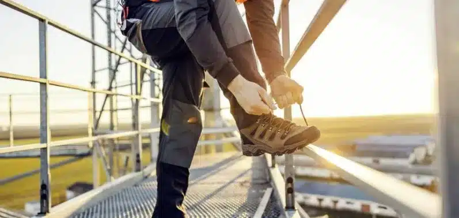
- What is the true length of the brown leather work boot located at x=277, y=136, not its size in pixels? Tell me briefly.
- Roughly 28 centimetres at its longest.
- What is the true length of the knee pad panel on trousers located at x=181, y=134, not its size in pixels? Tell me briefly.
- Roughly 26 centimetres at its longest.
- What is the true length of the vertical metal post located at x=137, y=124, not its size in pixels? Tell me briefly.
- Roughly 94 centimetres at its longest.
